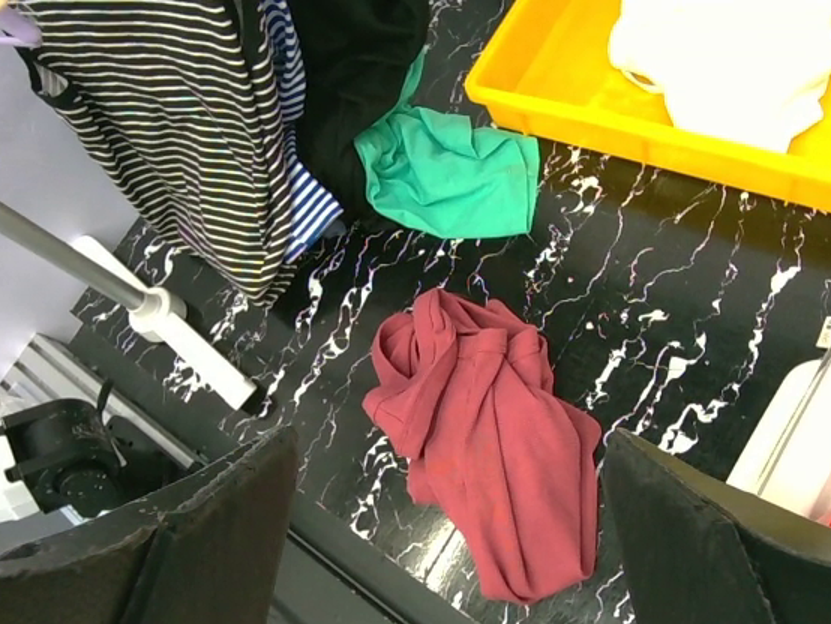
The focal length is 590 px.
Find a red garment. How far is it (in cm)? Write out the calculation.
Position in the image: (491, 435)
Edge pixels: (410, 310), (580, 580)
Span in the image = √((580 - 410)² + (580 - 310)²) = 319 px
True span ≈ 25.4 cm
Distance from the camera = focal length · true span / span in the image = 590 · 25.4 / 319 = 47.0 cm
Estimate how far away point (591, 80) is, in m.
0.591
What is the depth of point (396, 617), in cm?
47.9
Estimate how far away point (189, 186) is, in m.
0.591
